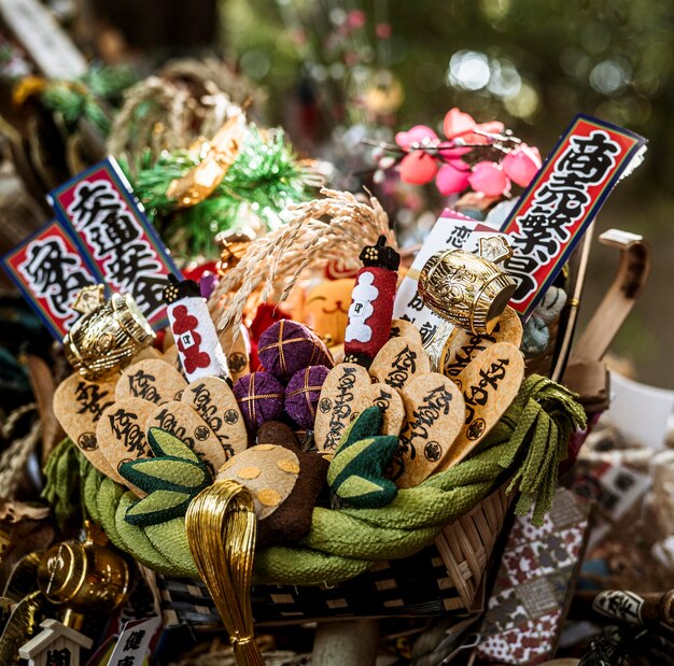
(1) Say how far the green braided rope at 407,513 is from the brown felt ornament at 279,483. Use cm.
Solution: ~7.5 centimetres
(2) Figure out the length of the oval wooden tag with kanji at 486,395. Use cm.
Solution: Roughly 8.2 centimetres at its longest.
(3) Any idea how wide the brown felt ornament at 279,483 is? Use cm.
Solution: The brown felt ornament at 279,483: about 6.2 centimetres.
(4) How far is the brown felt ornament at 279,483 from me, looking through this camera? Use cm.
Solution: It's about 62.5 centimetres away.
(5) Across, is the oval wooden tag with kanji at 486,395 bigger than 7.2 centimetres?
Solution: No
